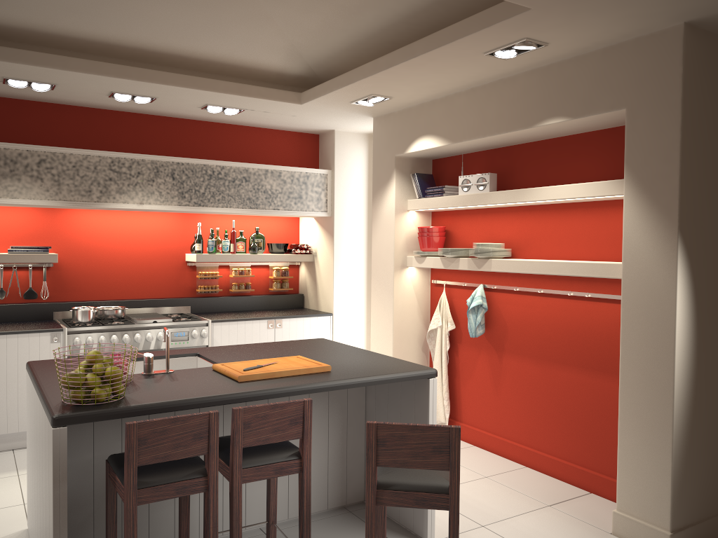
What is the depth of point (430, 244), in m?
5.69
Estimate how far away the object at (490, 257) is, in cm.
508.5
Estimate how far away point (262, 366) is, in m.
3.49
